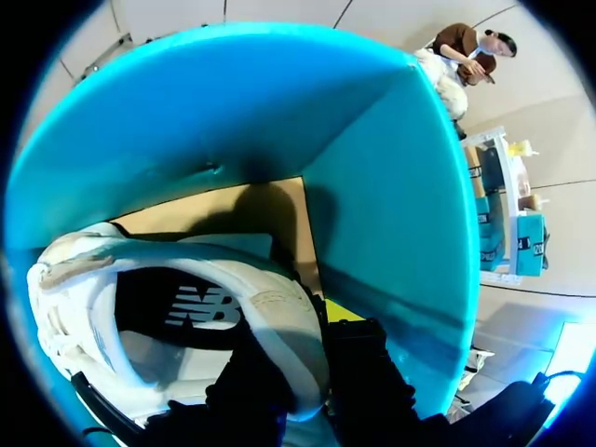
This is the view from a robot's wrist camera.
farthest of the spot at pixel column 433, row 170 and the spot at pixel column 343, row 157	spot at pixel column 343, row 157
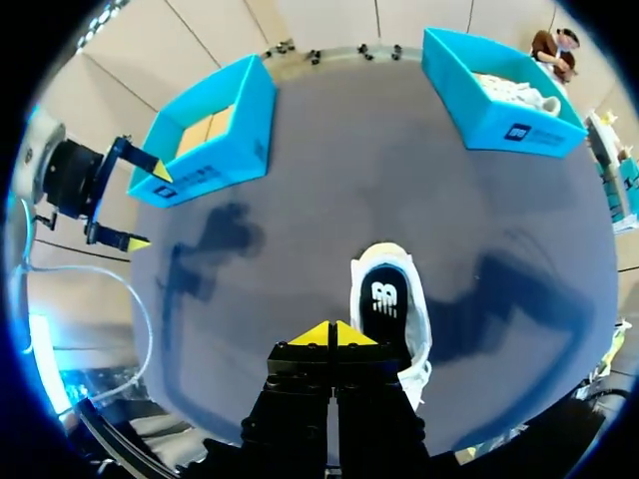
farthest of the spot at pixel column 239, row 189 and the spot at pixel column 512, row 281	spot at pixel column 239, row 189
